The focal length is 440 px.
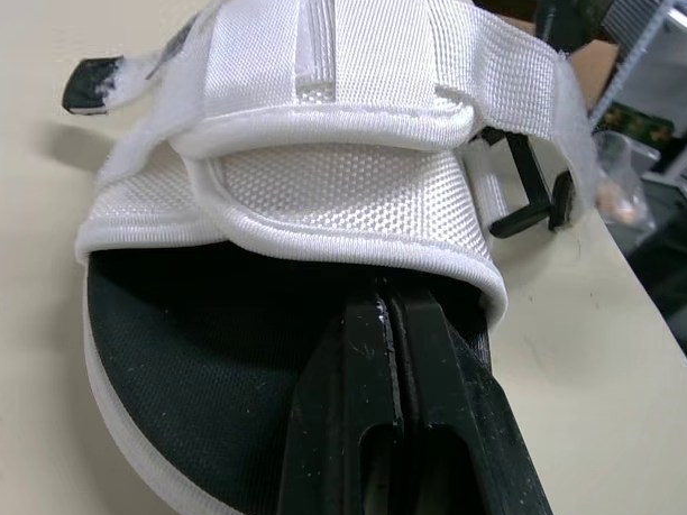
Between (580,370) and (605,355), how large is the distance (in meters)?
0.013

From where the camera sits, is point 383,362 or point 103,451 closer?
point 383,362

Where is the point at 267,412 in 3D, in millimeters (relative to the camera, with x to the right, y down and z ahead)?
(-16, 32, 90)

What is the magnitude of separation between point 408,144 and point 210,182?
1.56 inches

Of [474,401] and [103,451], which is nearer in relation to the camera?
[474,401]

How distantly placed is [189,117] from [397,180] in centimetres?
4.3

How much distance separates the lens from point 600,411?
11.8 cm

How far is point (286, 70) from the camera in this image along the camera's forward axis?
8.5cm

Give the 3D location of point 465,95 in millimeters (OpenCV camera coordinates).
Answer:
(26, -35, 94)

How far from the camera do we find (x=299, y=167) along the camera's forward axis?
0.279ft

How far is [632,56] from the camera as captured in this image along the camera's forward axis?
1.051 metres

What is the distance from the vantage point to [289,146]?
8.5 centimetres

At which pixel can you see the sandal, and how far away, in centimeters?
(350, 203), 8.4 centimeters

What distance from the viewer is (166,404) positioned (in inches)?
3.46

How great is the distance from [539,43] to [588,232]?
3.63 inches

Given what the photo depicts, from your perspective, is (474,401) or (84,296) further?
(84,296)

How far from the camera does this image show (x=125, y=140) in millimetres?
104

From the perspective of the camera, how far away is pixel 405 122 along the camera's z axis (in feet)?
0.281
